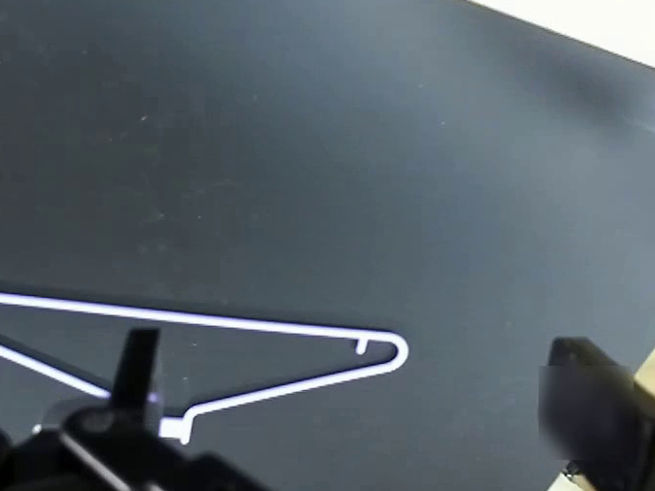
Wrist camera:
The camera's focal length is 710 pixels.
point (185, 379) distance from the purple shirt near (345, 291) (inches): No purple shirt in view
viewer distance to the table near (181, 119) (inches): 18.9
